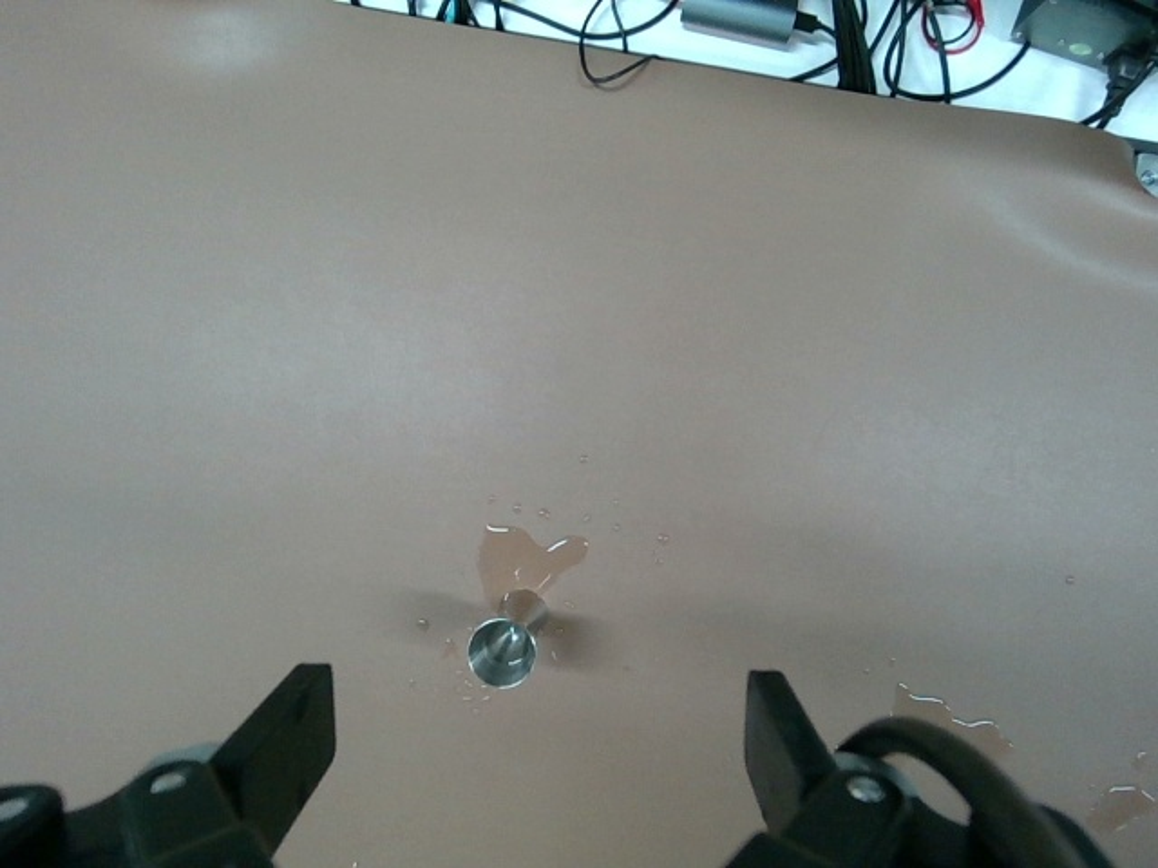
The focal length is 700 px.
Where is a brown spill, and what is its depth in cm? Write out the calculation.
Pixel: (930, 709)
Endpoints: (894, 696), (1010, 748)
Apparent span = √((1010 − 894)² + (748 − 696)²) = 127 px
True span ≈ 10.7 cm
Depth = focal length × true span / apparent span = 700 × 10.7 / 127 = 59.0 cm
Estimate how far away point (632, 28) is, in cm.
59.9
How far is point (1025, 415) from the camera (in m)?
0.59
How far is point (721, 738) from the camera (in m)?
0.59
